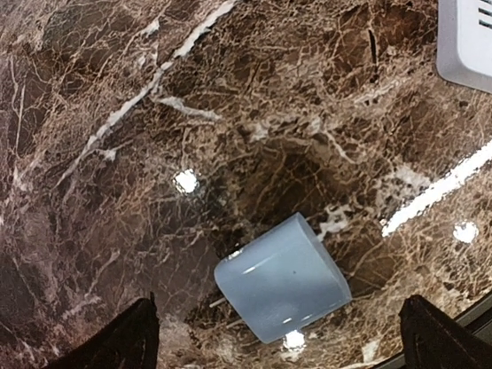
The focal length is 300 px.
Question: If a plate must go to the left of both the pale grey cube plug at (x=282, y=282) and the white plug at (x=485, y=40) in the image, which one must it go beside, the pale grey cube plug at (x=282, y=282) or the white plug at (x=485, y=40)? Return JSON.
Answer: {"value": "the pale grey cube plug"}

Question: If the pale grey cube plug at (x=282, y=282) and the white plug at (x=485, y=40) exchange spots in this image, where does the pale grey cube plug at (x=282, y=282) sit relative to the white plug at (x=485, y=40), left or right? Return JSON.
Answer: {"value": "right"}

